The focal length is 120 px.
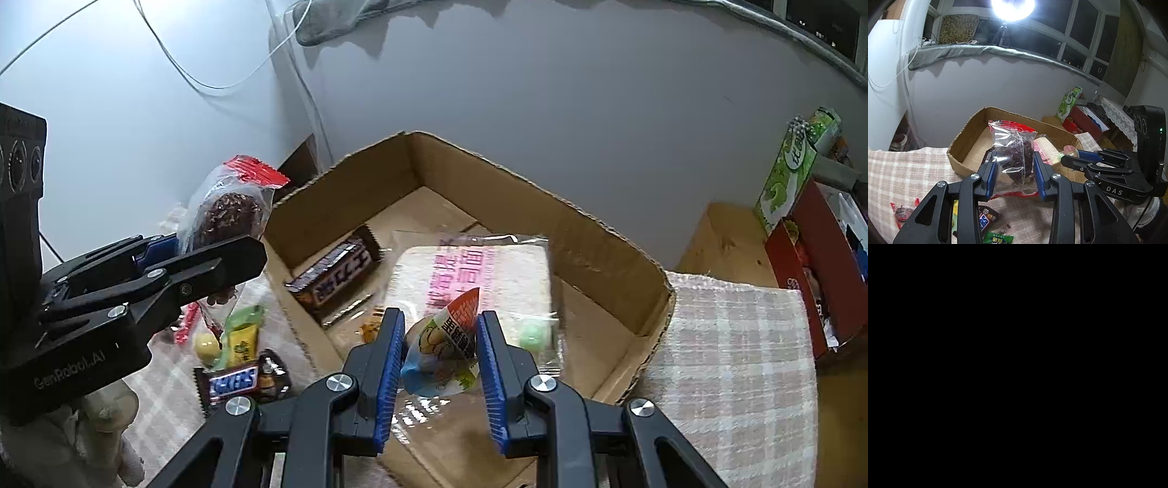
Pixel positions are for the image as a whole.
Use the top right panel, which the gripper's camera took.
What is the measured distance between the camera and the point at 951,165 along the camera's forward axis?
17.3 cm

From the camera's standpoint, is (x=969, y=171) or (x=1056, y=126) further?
(x=1056, y=126)

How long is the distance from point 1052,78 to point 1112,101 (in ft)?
3.22

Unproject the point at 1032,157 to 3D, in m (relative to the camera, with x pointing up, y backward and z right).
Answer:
(-0.031, -0.105, 0.016)

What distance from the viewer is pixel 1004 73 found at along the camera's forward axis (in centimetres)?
57.2

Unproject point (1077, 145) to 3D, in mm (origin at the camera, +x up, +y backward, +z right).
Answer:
(-51, -259, 156)

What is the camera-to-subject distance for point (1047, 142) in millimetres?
258

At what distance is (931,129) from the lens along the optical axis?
59.7 cm

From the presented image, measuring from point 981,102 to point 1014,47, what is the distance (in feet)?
3.07

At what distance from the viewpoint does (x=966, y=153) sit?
224 mm

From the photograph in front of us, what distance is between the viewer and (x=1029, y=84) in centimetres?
67.1

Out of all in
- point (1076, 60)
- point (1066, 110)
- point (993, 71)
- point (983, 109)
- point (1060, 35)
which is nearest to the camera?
point (983, 109)

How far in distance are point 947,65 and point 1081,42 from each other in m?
1.92

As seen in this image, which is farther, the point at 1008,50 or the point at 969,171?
the point at 1008,50

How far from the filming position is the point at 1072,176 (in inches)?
8.88

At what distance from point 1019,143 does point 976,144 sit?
0.18 m

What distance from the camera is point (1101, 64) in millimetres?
1432
